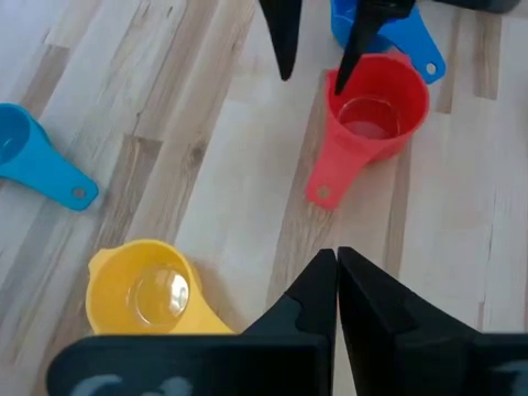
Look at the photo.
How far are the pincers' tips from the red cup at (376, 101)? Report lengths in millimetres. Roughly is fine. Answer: Around 263 millimeters.
